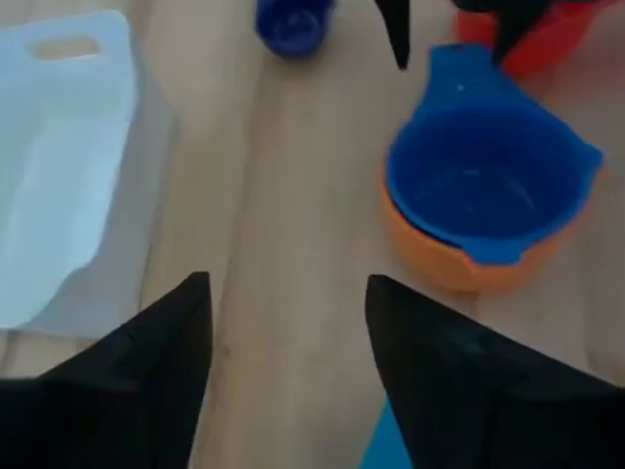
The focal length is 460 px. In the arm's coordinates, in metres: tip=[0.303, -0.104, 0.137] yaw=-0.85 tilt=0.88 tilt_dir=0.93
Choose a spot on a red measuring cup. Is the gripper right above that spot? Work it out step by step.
Red measuring cup: pixel (550, 42)
Going straight down, the gripper lands at: (346, 389)
Gap right in the image ≈ 0.129 m
Gap up in the image ≈ 0.170 m
Image right, in the arm's axes = (cos(yaw), sin(yaw)) = (cos(-0.85), sin(-0.85)) = (0.660, -0.751)
Image up, in the arm's axes = (-sin(yaw), cos(yaw)) = (0.751, 0.660)
Move = gap right · image right + gap up · image up = 0.129 · (0.660, -0.751) + 0.170 · (0.751, 0.660) = (0.213, 0.015) m
Goal = tip + move = (0.303, -0.104) + (0.213, 0.015) = (0.516, -0.089) m
Distance to move = √(0.213² + 0.015²) = 0.214 m
Lined up (within 0.02 m)? 0.214 ≥ 0.02, so no
